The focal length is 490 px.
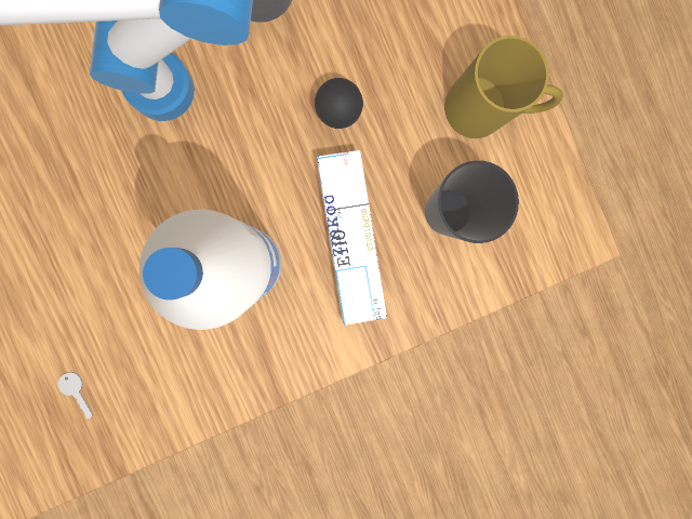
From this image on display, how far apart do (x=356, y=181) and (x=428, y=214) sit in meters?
0.093

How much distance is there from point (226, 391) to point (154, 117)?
1.093 feet

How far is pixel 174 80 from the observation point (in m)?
0.546

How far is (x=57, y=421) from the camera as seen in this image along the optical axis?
57.4 cm

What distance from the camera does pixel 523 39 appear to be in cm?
49.3

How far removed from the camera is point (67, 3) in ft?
1.052

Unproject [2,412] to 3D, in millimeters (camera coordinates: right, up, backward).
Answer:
(-399, -178, -570)

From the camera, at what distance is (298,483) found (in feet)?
4.067

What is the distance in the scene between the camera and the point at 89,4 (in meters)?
0.320

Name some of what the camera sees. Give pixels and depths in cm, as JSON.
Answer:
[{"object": "box", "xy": [351, 237], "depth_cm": 56.0}, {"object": "key", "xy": [74, 389], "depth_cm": 57.2}, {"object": "mug", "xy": [504, 83], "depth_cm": 58.3}, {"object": "cup", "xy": [474, 203], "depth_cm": 58.7}]

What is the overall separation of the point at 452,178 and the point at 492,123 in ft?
0.246

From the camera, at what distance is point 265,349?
590 millimetres

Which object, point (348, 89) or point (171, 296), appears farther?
point (348, 89)

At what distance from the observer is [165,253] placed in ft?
0.908

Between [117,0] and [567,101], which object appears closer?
[117,0]

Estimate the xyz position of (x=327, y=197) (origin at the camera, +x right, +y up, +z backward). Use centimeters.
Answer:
(-2.1, 7.1, -55.7)

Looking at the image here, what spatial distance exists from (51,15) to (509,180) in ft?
1.346
